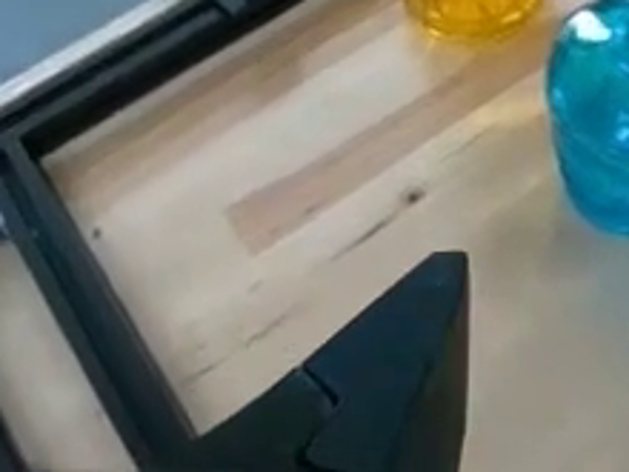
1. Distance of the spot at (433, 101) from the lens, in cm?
39.0 cm
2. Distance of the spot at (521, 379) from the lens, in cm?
33.8 cm
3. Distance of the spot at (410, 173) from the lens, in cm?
38.0 cm
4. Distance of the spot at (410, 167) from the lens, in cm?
38.0 cm
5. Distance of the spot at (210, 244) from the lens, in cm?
38.5 cm
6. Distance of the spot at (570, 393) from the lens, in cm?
33.2 cm
